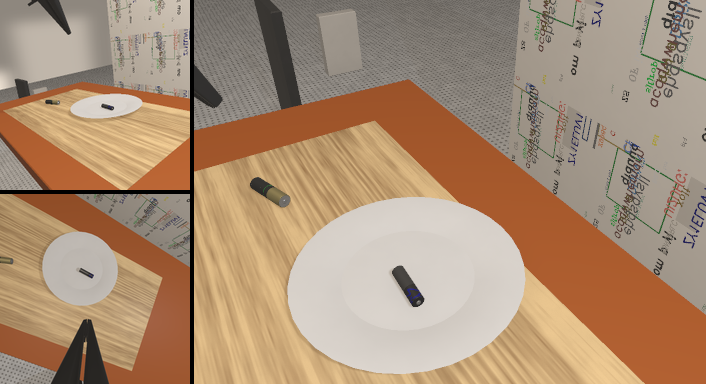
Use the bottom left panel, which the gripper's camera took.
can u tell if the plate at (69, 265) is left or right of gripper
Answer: left
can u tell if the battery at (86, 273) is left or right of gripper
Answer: left
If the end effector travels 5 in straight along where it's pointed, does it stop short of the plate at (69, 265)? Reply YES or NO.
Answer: YES
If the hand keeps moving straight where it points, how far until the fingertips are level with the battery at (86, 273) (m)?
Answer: 0.267 m
